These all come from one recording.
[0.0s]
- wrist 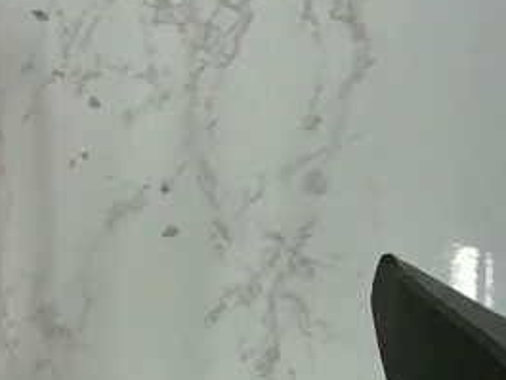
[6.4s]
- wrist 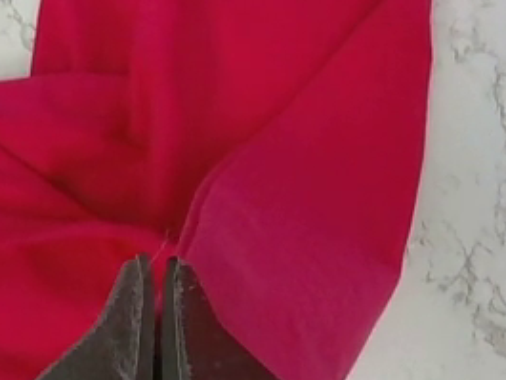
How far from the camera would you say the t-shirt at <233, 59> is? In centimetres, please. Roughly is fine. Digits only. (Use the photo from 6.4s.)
36
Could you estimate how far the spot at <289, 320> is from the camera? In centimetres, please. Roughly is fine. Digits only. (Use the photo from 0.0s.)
37
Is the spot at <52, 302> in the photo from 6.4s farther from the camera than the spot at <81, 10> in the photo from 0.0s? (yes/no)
No
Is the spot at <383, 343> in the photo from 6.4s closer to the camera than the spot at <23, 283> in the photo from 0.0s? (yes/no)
Yes
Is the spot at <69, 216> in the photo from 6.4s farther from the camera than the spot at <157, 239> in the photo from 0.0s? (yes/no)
No
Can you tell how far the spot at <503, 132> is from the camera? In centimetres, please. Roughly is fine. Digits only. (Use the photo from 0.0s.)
33
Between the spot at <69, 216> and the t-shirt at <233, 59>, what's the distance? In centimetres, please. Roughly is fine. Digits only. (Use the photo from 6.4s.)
11
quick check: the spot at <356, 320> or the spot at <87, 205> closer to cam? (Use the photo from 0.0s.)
spot at <356, 320>
